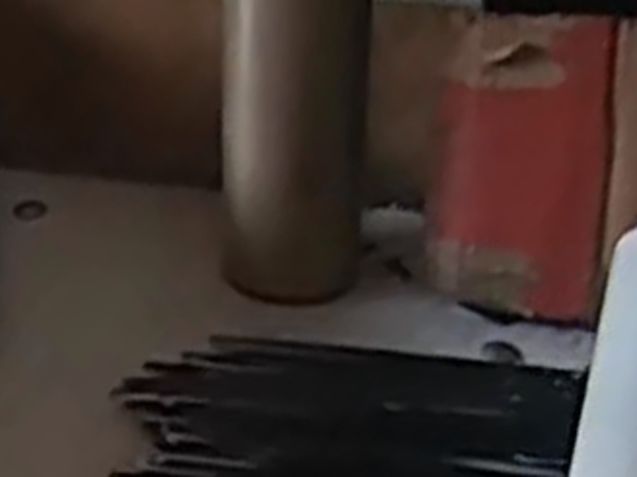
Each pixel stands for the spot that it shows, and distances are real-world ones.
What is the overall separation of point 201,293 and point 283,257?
0.133 feet

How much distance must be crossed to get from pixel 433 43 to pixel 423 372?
0.546 feet

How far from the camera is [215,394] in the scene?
1.954ft

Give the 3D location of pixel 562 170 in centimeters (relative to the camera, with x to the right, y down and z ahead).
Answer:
(10.1, -2.8, 62.3)

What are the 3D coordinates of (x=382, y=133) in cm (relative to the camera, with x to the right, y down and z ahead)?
(3.1, -5.2, 73.4)

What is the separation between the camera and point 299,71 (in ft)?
2.048

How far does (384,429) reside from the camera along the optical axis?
1.856ft

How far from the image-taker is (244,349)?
0.641m

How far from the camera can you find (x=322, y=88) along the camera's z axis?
0.628 m

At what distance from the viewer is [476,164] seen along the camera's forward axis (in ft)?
2.069

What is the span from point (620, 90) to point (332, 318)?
16.2cm

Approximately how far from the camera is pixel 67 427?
0.588 meters

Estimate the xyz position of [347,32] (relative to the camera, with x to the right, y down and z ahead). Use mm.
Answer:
(12, -86, 620)

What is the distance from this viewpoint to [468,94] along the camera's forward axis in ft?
2.024

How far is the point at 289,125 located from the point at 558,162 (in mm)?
114

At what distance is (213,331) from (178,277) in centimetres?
4.3

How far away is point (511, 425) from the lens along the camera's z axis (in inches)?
21.83

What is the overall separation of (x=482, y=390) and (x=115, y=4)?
273 millimetres
